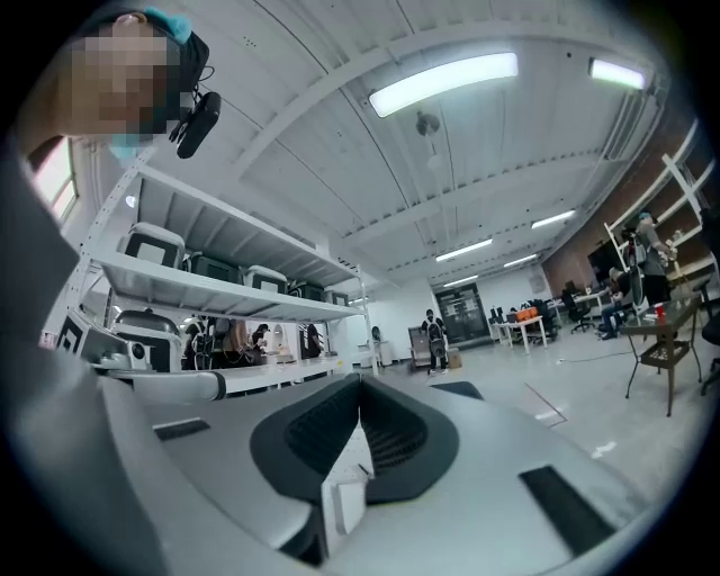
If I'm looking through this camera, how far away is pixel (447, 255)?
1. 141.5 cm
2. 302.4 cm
2.

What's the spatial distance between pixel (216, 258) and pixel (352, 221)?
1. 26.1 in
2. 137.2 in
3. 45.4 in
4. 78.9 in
4.

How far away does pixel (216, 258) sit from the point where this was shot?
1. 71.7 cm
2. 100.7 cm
1.

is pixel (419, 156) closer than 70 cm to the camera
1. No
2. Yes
1.

